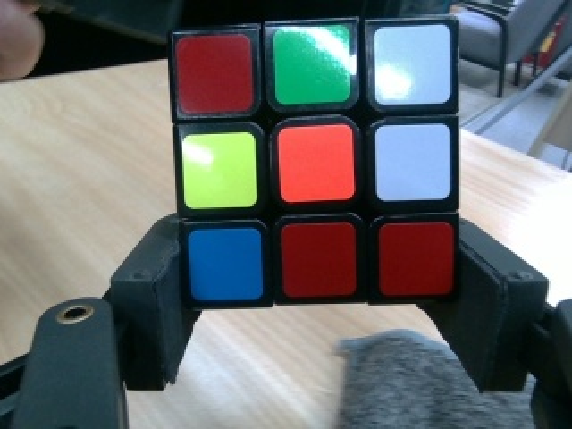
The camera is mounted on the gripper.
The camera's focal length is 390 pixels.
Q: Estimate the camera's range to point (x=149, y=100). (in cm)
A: 40.5 centimetres
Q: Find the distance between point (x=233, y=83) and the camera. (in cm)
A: 7.2 centimetres
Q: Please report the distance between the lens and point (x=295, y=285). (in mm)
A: 78 millimetres
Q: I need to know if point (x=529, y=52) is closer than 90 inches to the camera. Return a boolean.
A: False
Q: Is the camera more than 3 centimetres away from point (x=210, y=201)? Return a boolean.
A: True
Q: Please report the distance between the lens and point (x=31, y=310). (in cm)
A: 18.9 centimetres
